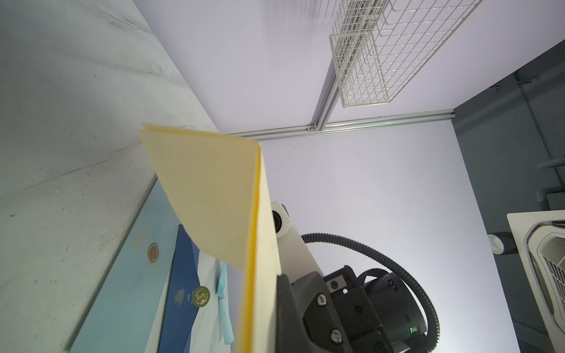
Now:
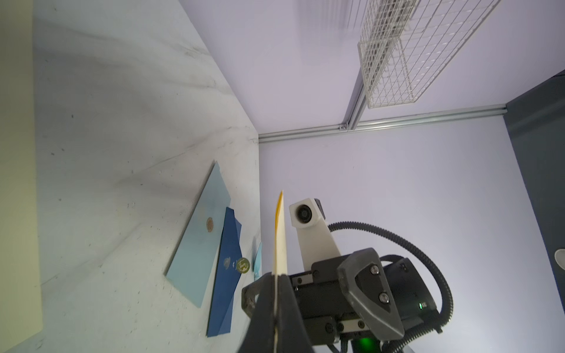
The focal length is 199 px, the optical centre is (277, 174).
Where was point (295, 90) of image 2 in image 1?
[261, 86]
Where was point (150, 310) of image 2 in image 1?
out of view
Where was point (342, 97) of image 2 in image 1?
[310, 96]
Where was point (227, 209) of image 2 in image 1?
[180, 228]
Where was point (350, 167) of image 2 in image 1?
[319, 169]
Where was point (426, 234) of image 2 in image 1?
[391, 234]
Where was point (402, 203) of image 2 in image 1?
[369, 204]
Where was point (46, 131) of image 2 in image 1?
out of view
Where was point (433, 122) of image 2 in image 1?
[394, 125]
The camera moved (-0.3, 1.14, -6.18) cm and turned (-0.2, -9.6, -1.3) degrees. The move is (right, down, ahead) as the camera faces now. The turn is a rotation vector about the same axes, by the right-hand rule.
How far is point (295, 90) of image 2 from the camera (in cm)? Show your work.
Same point in image 1: (261, 86)
Lens distortion: small, but non-square pixels can throw off triangulation
Depth by eye ≈ 60.7 cm
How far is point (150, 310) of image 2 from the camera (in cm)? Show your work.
Same point in image 1: out of view, so can't triangulate
Depth by eye ≈ 22.5 cm
